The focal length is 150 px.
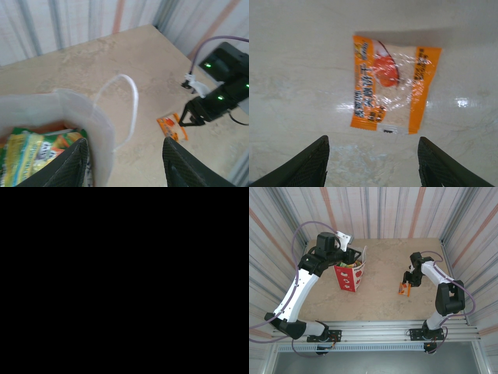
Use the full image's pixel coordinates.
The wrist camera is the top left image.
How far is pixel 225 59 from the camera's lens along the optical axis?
0.304 m

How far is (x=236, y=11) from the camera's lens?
1.897ft

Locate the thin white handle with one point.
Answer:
(134, 97)

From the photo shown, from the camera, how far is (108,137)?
0.725ft

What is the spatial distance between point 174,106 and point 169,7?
52.6 cm

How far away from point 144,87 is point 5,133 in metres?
0.440

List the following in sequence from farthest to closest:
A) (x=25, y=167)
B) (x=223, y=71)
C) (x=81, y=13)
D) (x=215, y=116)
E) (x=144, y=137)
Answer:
(x=81, y=13), (x=144, y=137), (x=215, y=116), (x=223, y=71), (x=25, y=167)

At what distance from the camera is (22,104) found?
0.779 feet

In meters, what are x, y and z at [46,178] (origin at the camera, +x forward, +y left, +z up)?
(0.057, 0.029, -0.033)

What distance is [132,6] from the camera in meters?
0.659

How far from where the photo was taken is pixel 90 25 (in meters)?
0.602

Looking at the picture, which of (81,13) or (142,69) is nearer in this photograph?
(81,13)

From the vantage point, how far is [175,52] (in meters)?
0.747

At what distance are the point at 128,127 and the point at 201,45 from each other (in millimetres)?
559

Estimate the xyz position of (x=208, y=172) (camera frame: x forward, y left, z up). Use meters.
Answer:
(0.058, -0.033, -0.031)

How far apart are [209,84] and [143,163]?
47.5 centimetres

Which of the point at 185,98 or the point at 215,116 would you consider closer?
the point at 215,116

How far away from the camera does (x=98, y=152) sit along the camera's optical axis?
0.278 meters
